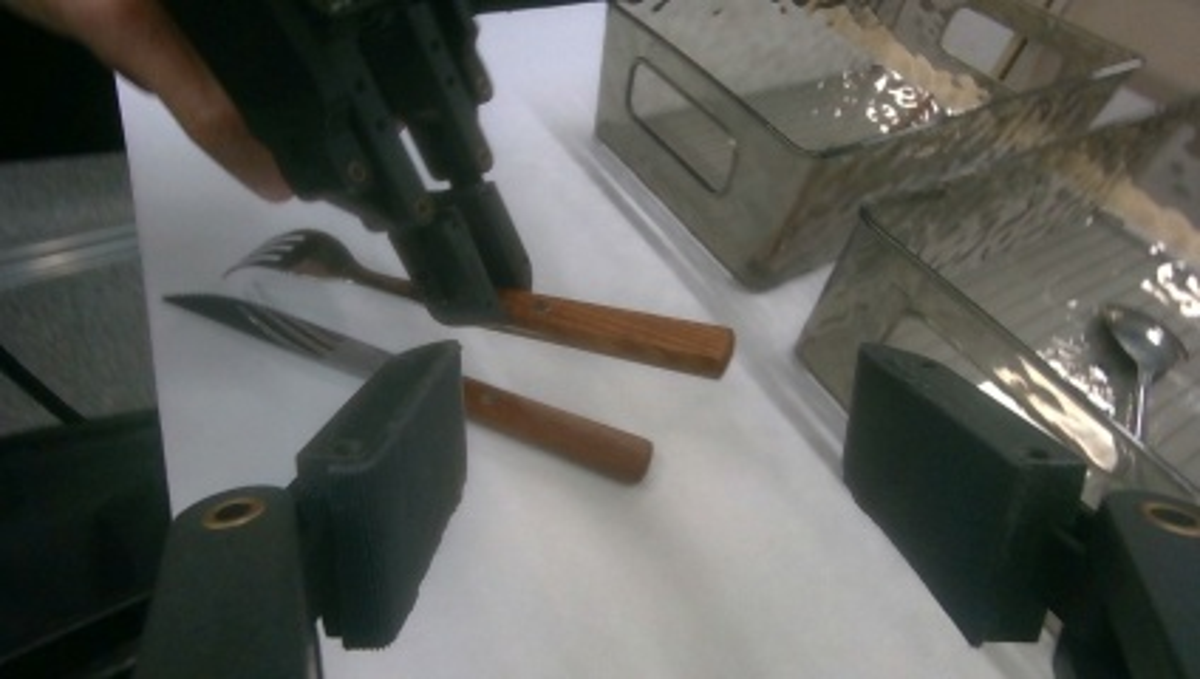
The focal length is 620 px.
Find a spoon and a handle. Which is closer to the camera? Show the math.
Spoon: pixel (1147, 340), depth: about 29.2 cm
Handle: pixel (680, 346), depth: about 18.0 cm
Comparison: 18.0 < 29.2
Answer: handle
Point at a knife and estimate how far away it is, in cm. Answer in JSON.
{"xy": [592, 445], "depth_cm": 21.5}
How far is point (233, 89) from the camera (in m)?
0.141
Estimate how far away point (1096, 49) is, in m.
0.350
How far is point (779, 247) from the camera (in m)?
0.268
